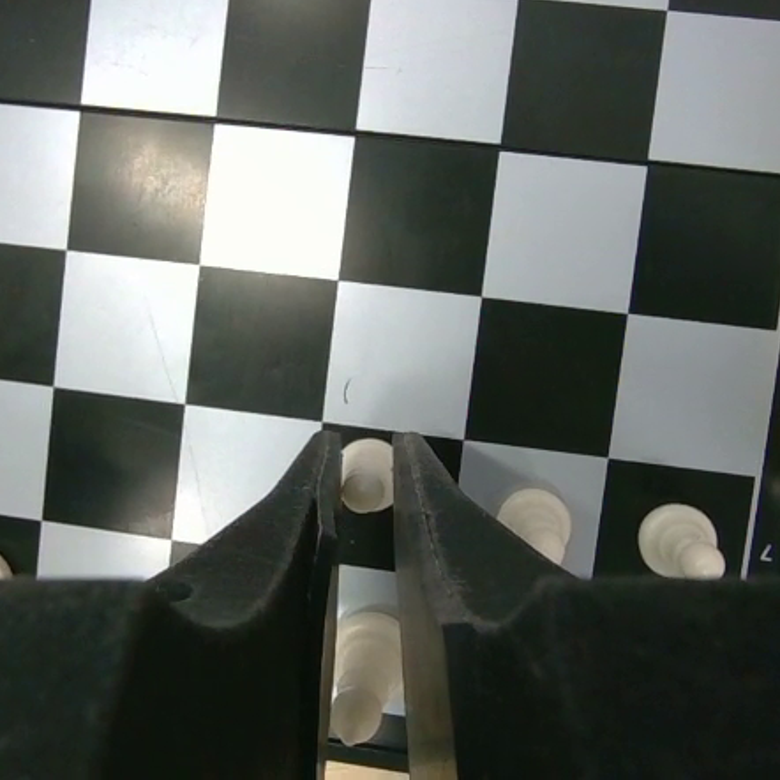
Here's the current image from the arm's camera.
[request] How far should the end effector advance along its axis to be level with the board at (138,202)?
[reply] Around 5.5 cm forward.
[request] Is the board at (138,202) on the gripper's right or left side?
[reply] The board at (138,202)? left.
